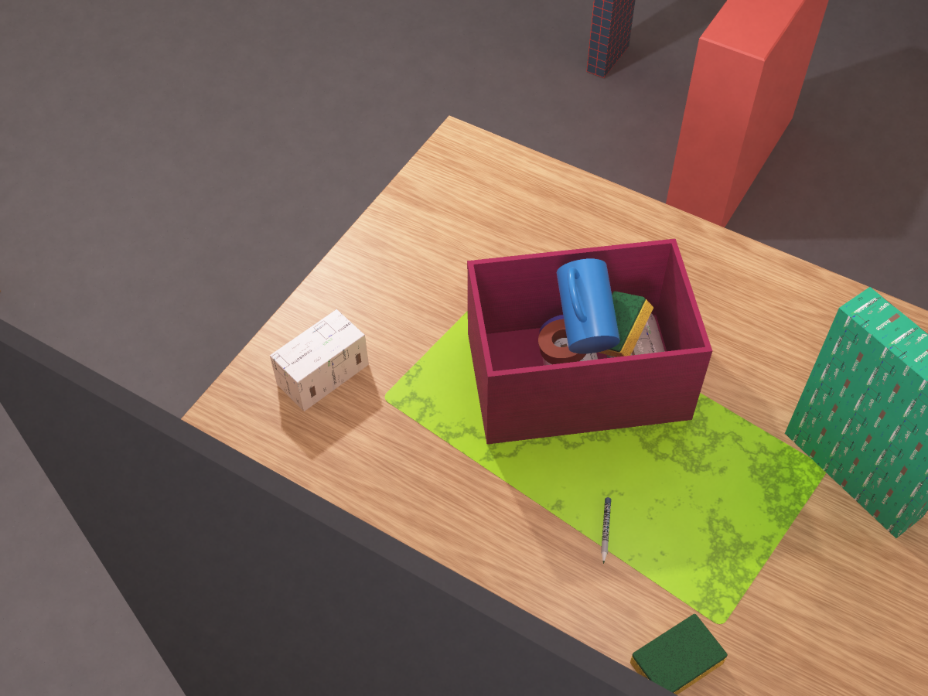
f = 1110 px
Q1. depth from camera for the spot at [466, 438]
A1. About 1.58 m.

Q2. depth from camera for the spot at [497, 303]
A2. About 1.63 m.

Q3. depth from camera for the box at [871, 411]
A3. About 1.39 m.

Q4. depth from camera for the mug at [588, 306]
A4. About 1.49 m.

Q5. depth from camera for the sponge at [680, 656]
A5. About 1.36 m.

